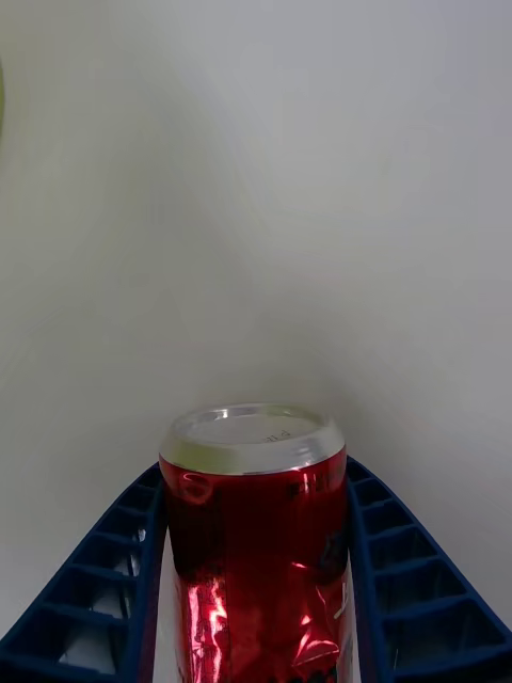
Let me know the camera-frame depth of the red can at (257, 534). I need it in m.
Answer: Approximately 0.104 m
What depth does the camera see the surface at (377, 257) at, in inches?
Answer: Approximately 5.8 in
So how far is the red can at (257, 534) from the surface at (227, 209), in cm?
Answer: Approximately 10.5 cm
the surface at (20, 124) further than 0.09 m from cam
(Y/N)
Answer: Y
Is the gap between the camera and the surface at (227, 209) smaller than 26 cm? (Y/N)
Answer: Y
